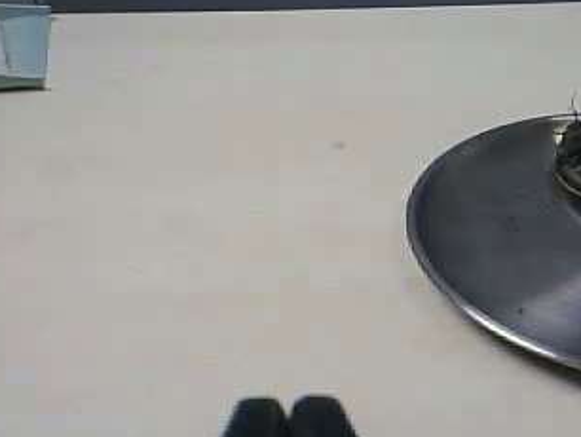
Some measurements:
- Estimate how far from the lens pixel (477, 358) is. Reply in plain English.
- Depth: 37.6 cm.
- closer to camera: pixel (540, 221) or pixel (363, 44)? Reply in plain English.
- Pixel (540, 221) is nearer the lens.
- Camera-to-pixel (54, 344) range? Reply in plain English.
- That's 39.4 cm.
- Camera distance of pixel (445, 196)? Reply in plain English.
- That's 45.0 cm.
